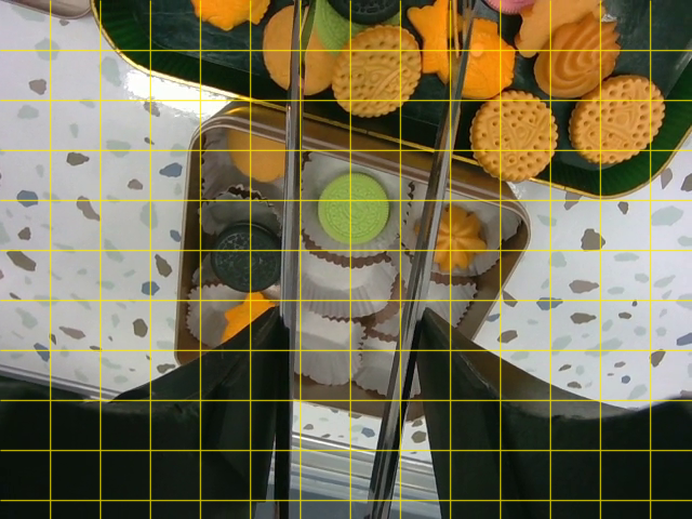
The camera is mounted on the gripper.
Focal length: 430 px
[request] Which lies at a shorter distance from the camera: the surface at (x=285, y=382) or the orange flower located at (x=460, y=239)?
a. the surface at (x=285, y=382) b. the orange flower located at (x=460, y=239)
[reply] a
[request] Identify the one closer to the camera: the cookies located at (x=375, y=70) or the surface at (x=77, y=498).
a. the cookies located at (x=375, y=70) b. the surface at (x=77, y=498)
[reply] b
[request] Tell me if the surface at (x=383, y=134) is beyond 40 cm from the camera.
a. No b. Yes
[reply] a
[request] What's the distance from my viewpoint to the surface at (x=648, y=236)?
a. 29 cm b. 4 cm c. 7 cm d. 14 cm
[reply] a
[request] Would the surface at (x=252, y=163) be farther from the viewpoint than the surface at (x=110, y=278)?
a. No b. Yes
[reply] a
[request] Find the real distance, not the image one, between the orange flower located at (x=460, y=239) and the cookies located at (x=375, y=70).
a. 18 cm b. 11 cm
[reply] b
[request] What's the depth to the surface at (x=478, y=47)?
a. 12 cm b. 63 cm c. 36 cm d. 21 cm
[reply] d
